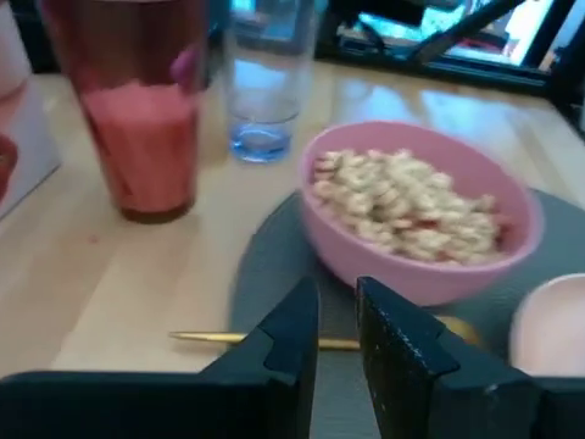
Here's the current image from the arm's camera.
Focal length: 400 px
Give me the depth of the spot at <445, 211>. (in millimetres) The camera is 243 mm from the spot at <445, 211>.
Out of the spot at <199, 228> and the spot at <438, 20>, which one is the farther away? The spot at <438, 20> is further.
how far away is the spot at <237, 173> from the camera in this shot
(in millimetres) Close to 358 mm.
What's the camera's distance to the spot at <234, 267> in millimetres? Its depth is about 277 mm.
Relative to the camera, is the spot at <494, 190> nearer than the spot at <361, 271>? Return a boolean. false
